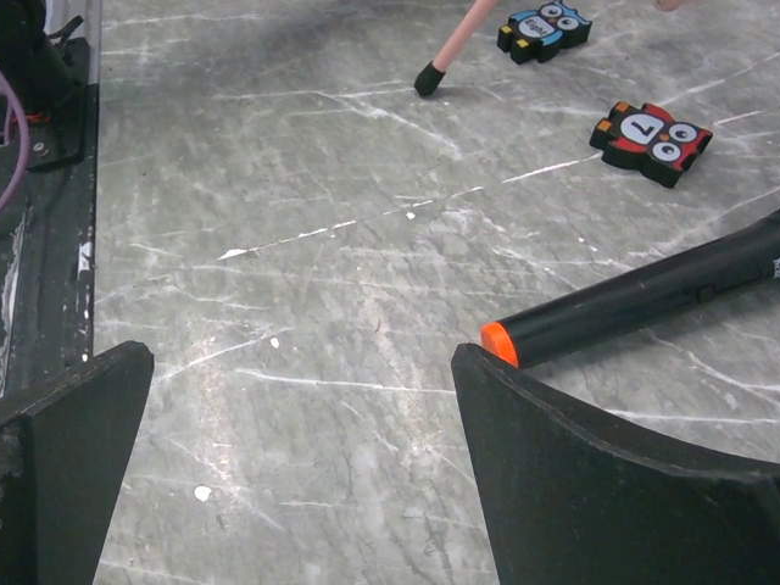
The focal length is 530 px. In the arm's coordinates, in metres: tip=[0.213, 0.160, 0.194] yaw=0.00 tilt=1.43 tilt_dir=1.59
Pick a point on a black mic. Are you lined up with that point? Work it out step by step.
Black mic: at (773, 252)
Spot straight below the gripper: (358, 493)
Offset right in the picture ≈ 0.251 m
Offset up in the picture ≈ 0.119 m
Picture right, in the arm's axes = (cos(yaw), sin(yaw)) = (cos(0.00), sin(0.00)) = (1.000, 0.000)
Picture up, in the arm's axes = (-sin(yaw), cos(yaw)) = (0.000, 1.000)
Move = offset right × picture right + offset up × picture up = 0.251 × (1.000, 0.000) + 0.119 × (0.000, 1.000) = (0.251, 0.119) m
Goal = tip + move = (0.213, 0.160) + (0.251, 0.119) = (0.464, 0.279) m
Distance to move = √(0.251² + 0.119²) = 0.278 m
Lined up (within 0.02 m)? 0.278 ≥ 0.02, so no
